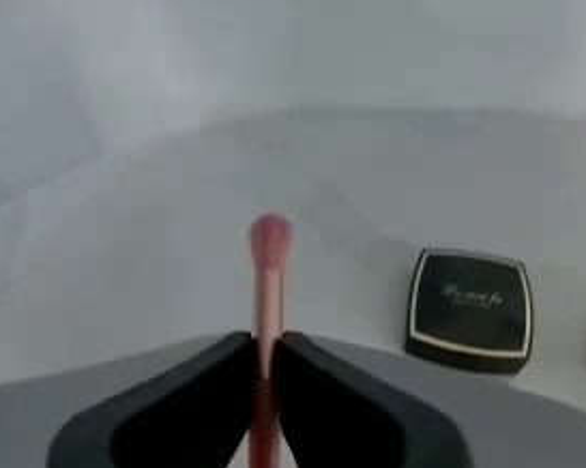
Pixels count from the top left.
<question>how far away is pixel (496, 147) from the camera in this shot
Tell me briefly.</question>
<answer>Maybe 0.309 m.</answer>
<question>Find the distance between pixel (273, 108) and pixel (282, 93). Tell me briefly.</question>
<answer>Roughly 0.029 m.</answer>
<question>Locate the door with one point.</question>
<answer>There isn't a door in this view.</answer>
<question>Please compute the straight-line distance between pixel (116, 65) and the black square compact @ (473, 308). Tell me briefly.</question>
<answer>0.603 m</answer>
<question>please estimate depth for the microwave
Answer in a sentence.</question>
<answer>I can't spot any microwave.</answer>
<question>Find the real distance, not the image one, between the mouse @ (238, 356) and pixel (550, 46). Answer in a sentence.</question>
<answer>I can't see the mouse here.</answer>
